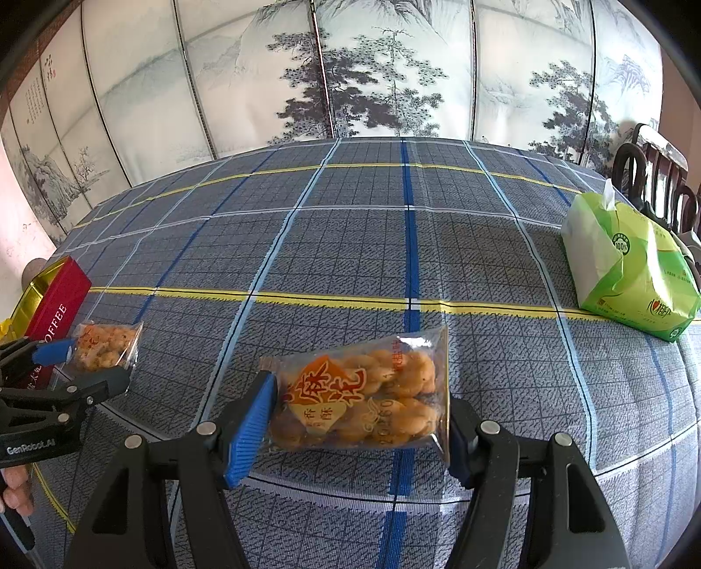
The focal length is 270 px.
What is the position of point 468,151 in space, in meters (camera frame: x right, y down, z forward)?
(0.181, -0.223, 0.322)

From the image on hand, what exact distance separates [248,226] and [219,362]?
0.142m

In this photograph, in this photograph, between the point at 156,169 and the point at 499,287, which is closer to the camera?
the point at 499,287

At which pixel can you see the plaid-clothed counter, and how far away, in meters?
(394, 245), 0.191 meters

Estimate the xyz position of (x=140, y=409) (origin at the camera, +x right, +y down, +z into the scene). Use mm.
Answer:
(-128, 67, 123)

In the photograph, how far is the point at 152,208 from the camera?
1.092 ft

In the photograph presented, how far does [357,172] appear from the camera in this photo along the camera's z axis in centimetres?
28.6

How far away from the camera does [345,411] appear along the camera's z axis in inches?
3.48

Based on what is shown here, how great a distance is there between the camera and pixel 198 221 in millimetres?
260

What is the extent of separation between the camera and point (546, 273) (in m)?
0.159

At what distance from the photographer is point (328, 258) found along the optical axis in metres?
0.188

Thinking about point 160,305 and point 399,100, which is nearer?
point 160,305

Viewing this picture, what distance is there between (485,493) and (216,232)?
273 millimetres

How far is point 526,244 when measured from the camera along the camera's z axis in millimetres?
180

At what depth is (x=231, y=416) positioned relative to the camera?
0.261ft

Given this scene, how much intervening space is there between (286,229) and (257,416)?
17.1 cm

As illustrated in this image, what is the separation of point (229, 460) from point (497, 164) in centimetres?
40.9
